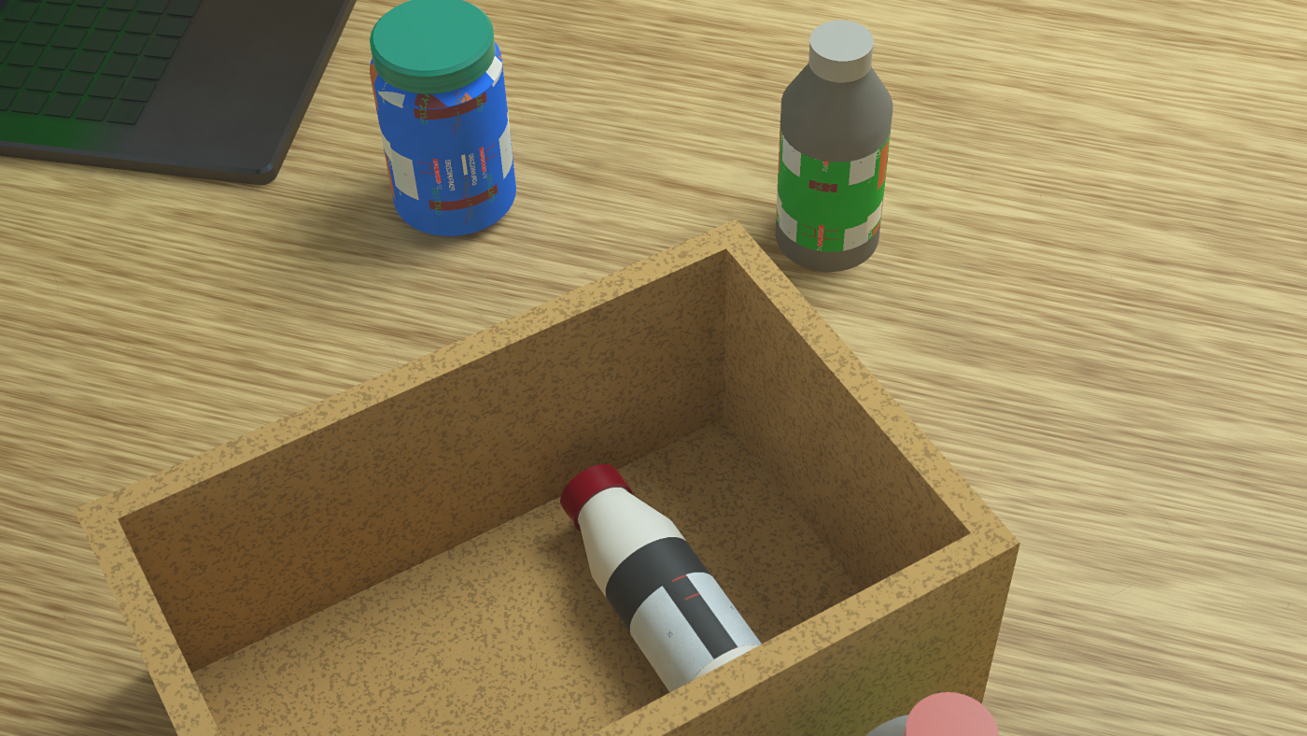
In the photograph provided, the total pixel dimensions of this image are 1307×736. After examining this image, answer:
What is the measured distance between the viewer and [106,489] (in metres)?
0.84

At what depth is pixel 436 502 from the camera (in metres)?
0.78

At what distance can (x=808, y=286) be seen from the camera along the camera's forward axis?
0.91 m

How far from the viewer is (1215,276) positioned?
912mm

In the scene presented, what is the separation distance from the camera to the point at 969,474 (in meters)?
0.83

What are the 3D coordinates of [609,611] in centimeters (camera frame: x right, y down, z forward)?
(-2.0, 10.8, 78.6)

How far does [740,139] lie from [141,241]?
0.33 metres

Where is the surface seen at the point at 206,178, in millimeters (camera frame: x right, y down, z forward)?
(-244, -103, 972)

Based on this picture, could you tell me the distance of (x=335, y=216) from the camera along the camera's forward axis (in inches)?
37.56

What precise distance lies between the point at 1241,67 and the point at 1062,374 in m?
0.26

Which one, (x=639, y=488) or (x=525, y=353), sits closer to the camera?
(x=525, y=353)

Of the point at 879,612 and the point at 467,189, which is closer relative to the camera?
the point at 879,612

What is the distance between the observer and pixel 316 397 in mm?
873

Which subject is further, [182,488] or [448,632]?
[448,632]

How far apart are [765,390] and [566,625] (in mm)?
136

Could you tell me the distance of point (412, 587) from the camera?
0.80m

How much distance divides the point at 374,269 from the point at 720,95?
226mm
